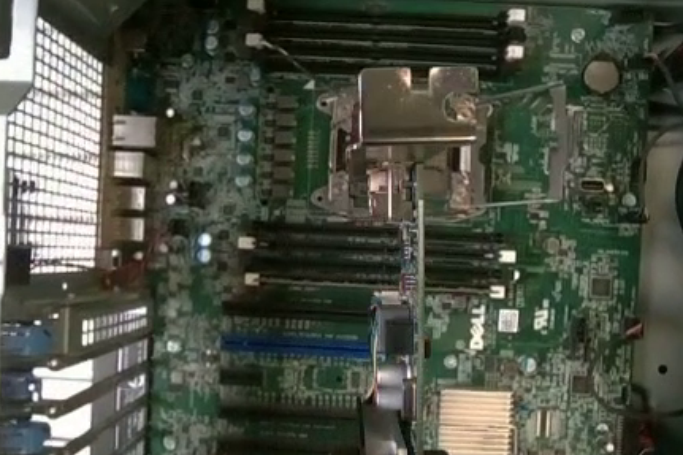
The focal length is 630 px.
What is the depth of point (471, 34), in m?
0.357
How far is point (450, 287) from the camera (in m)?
0.359
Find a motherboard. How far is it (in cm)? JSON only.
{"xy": [271, 257], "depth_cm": 36.1}
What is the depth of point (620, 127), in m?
0.359
